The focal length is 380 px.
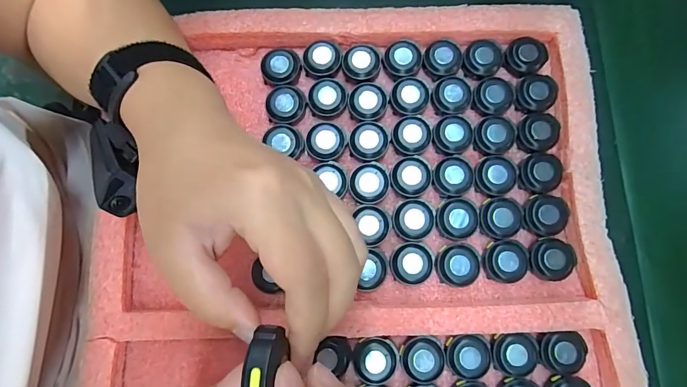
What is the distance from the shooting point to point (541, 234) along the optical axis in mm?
268

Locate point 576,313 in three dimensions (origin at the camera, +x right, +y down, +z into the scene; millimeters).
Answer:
(155, 80, 253)

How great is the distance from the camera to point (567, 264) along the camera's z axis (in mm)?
262

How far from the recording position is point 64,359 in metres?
0.294

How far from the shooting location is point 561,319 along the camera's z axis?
253mm

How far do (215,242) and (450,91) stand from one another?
206 mm

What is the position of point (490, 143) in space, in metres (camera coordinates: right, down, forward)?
(0.107, -0.037, 0.277)

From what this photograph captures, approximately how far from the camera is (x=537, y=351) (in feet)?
0.833

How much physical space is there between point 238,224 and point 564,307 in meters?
0.227

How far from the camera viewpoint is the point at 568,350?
252mm

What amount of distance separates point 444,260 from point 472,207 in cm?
4.3

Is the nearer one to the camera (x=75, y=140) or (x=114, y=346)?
(x=114, y=346)

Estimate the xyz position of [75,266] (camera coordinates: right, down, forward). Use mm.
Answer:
(-209, 57, 298)

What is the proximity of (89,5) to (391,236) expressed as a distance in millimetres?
241

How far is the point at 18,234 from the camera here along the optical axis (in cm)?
21.2

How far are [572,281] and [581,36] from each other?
0.605 feet

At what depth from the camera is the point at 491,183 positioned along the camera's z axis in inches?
10.72

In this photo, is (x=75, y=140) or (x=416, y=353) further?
(x=75, y=140)

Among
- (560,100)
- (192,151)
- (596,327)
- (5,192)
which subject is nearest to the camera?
(192,151)

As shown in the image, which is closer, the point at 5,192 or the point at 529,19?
the point at 5,192

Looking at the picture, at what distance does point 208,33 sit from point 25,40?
0.117 m

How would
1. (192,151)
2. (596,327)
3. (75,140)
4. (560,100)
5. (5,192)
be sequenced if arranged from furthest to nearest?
(75,140)
(560,100)
(596,327)
(5,192)
(192,151)

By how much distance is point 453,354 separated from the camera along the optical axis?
253 millimetres
